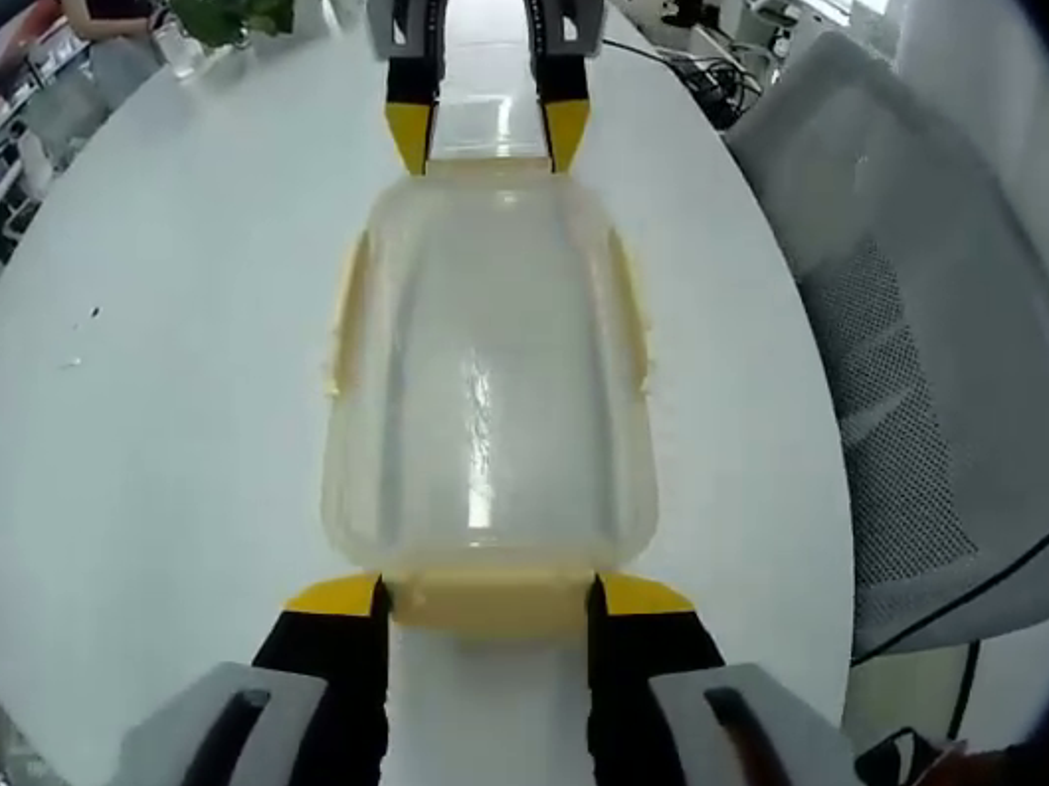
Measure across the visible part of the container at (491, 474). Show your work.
Real span ≈ 15.8 cm
Opposite edges: (337, 396), (644, 396)
Span in the image = 644 - 337 = 307 px
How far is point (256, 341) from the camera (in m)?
0.230
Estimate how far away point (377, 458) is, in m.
0.191
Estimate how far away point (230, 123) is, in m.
0.359
